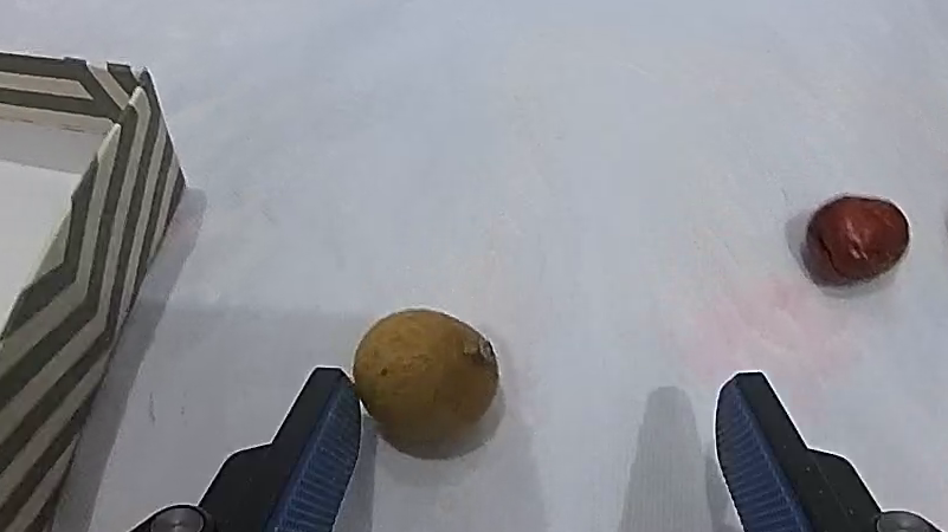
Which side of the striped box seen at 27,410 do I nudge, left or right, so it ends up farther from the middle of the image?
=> right
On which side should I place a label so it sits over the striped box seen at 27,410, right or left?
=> left
